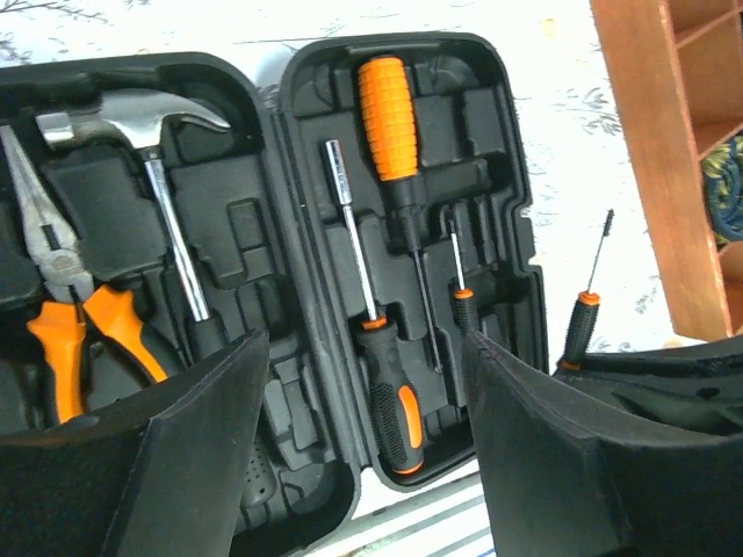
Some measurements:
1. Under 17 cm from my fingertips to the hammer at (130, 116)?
yes
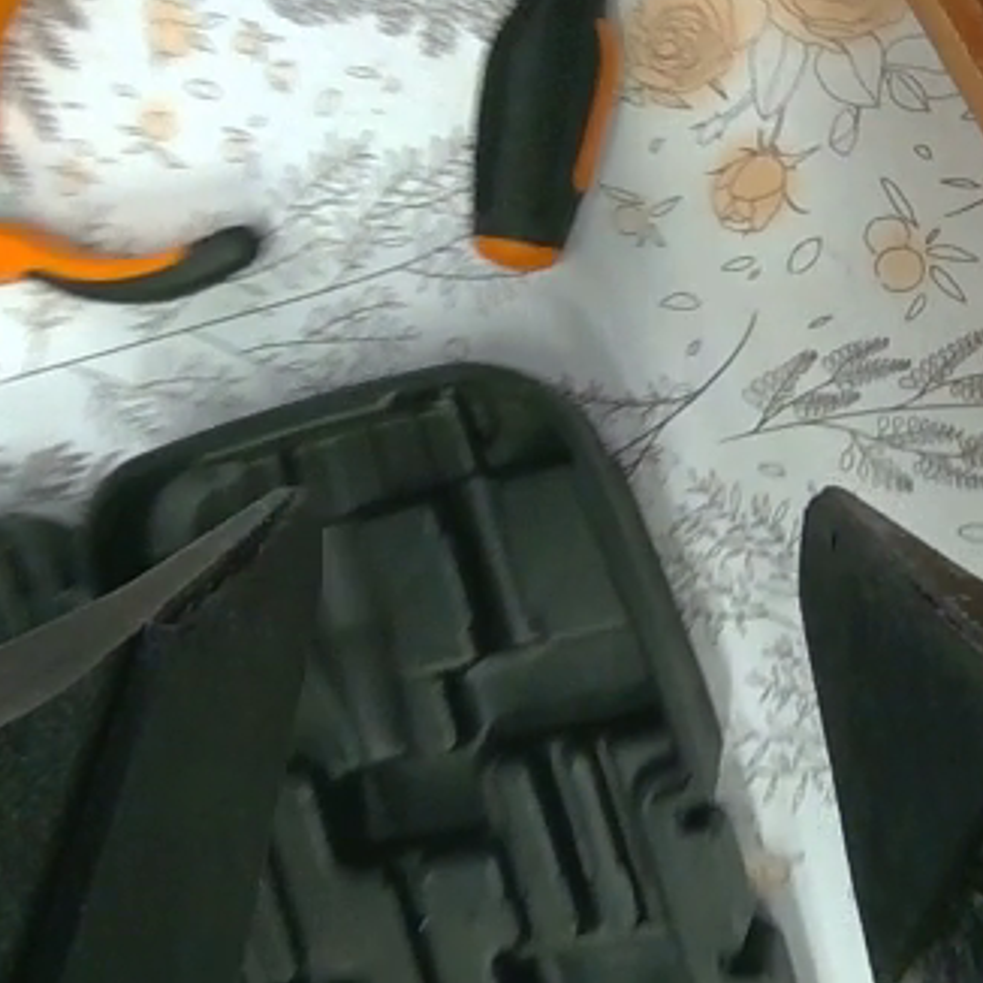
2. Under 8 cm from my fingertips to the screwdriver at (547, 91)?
no
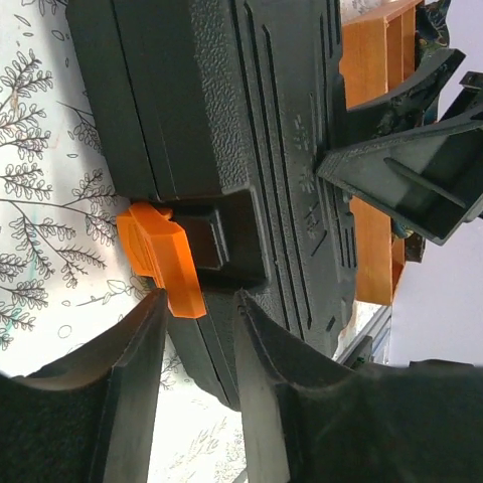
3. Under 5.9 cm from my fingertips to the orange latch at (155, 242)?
yes
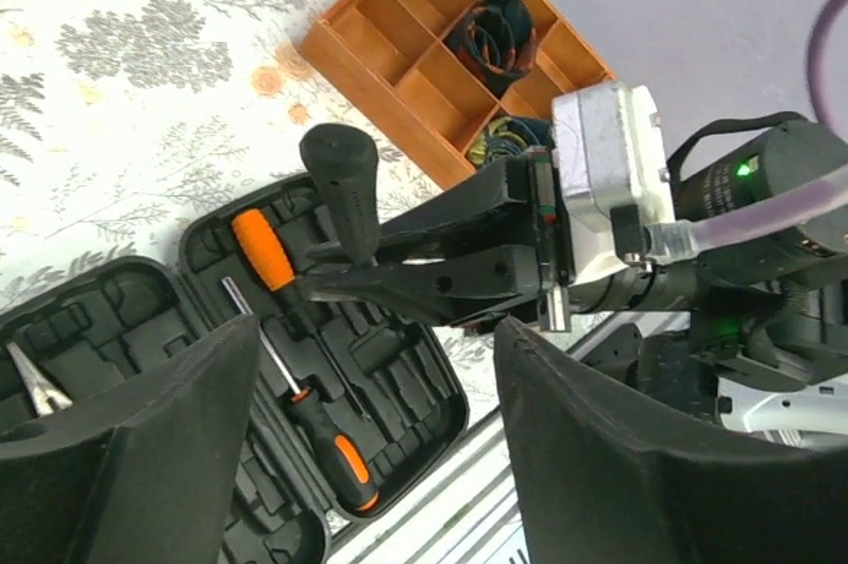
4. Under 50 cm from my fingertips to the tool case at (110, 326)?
yes
